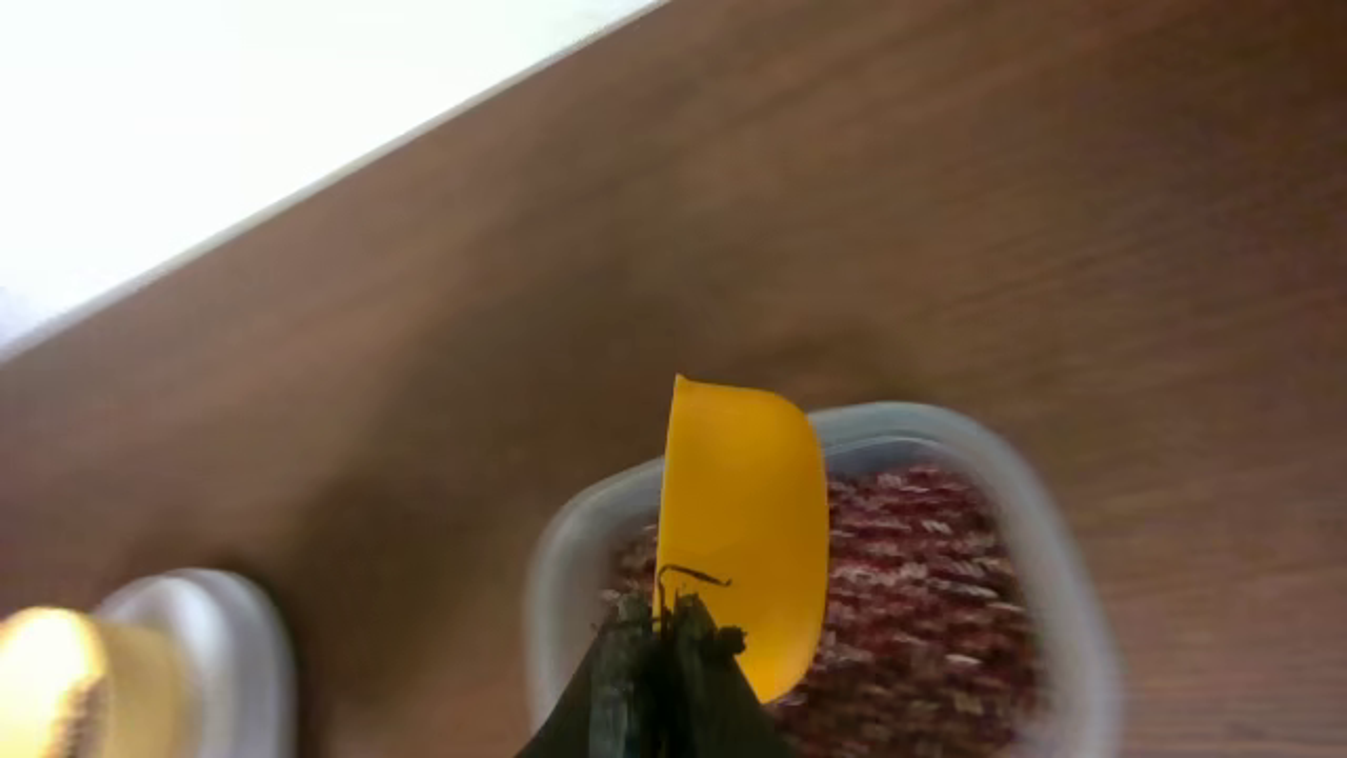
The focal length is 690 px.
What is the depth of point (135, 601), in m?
0.369
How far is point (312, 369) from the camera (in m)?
0.432
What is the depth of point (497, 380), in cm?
36.4
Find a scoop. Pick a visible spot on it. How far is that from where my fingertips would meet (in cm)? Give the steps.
Where the fingertips would meet: at (666, 628), depth ≈ 9.5 cm
Scoop: at (746, 485), depth ≈ 12.3 cm
Forward = object depth - fingertip depth = 12.3 - 9.5 = 2.8 cm
Right of the fingertips ≈ 1.4 cm
Down from the fingertips ≈ -1.5 cm
Distance = √(forward² + right² + down²) = √(2.8² + 1.4² + (-1.5)²) = 3.5 cm
